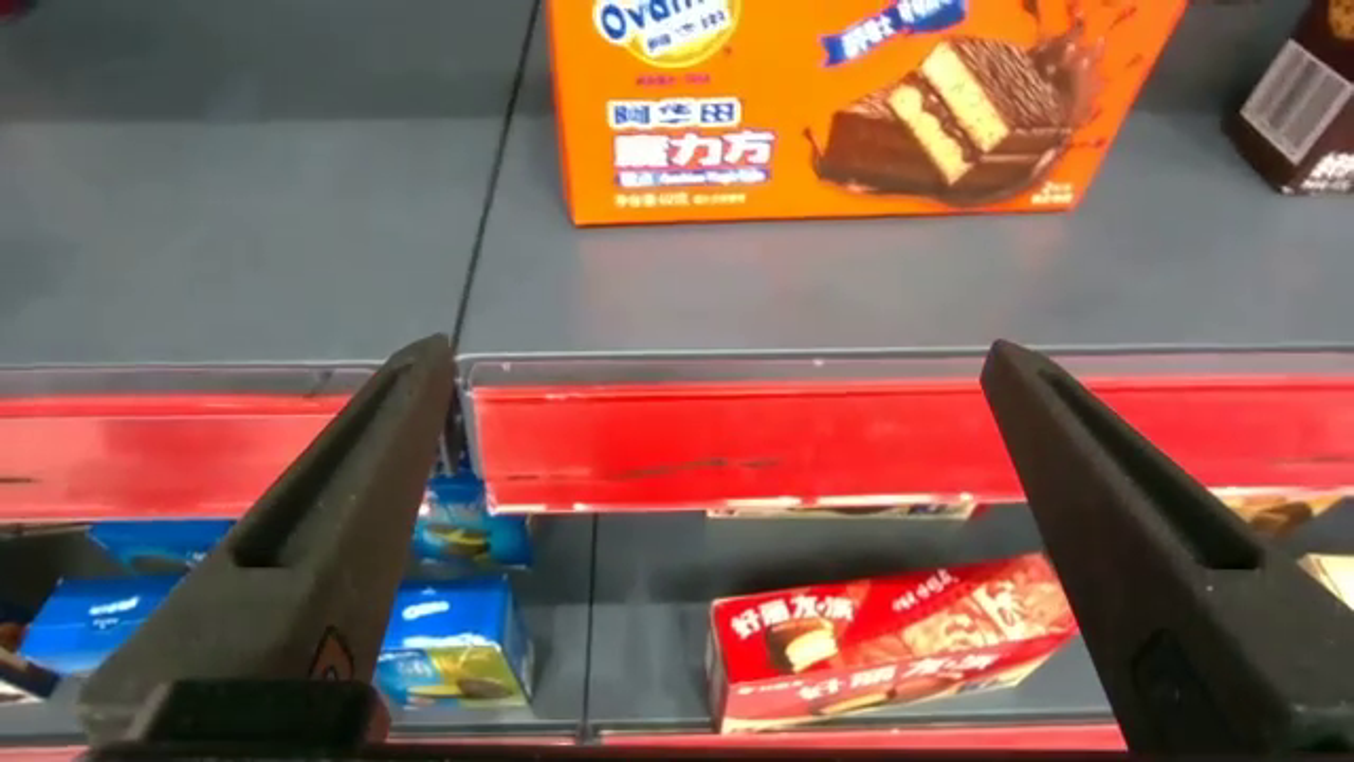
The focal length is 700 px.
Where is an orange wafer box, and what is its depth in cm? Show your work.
Position in the image: (845, 96)
Edges: (557, 114), (1126, 114)
Size in the image = 1126 - 557 = 569 px
True size: about 17.7 cm
Distance from the camera = focal length * true size / size in the image = 700 * 17.7 / 569 = 21.8 cm
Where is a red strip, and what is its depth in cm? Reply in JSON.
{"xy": [720, 432], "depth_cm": 20.7}
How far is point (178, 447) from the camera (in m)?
0.21
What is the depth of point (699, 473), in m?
0.21
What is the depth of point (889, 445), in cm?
21.1
